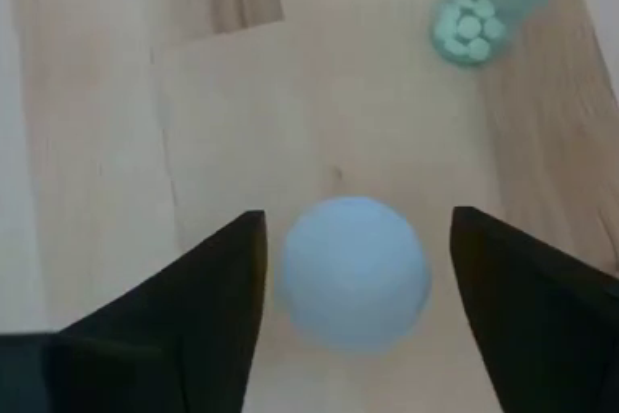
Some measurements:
how wide would u say the round white cap is
Report lengths in cm.
=> About 2.6cm
Compute the depth of the round white cap in camera coordinates. Report lengths in cm.
=> About 8.9cm
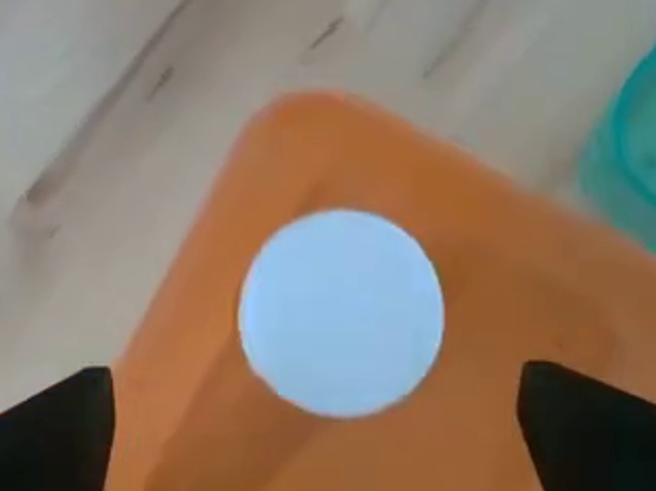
how wide would u say the white-capped bottle is
Report lengths in cm.
=> About 4.5cm
Compute the depth of the white-capped bottle in camera coordinates. Report lengths in cm.
=> About 15.0cm
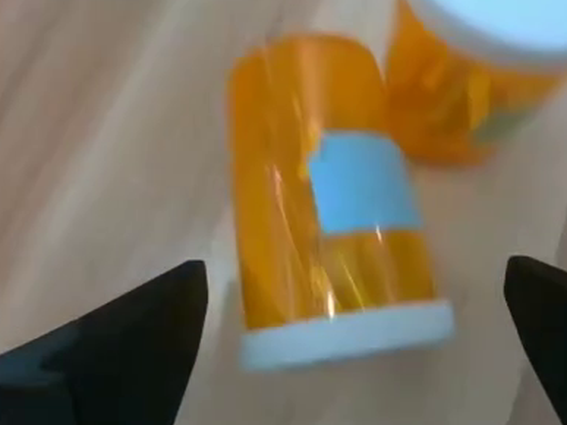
how wide would u say the small orange medicine bottle at (328, 245) is
Report lengths in cm.
=> About 3.7cm
Compute the depth of the small orange medicine bottle at (328, 245) in camera coordinates. Report lengths in cm.
=> About 8.7cm
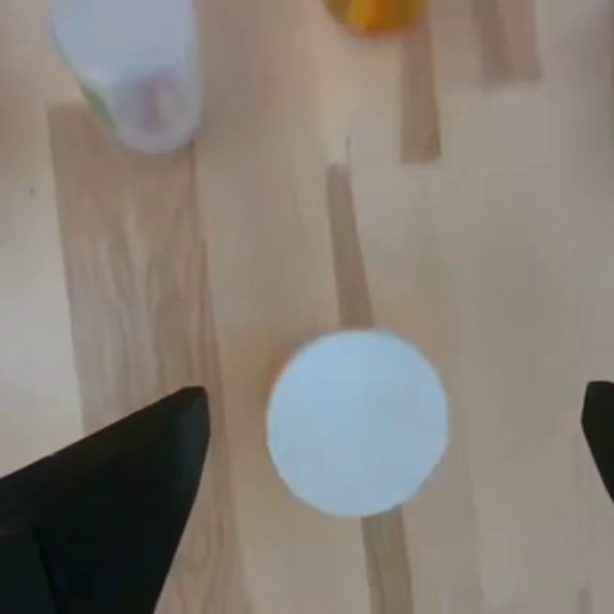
Compute the depth of the white-capped bottle in camera coordinates. Report lengths in cm.
=> About 13.3cm
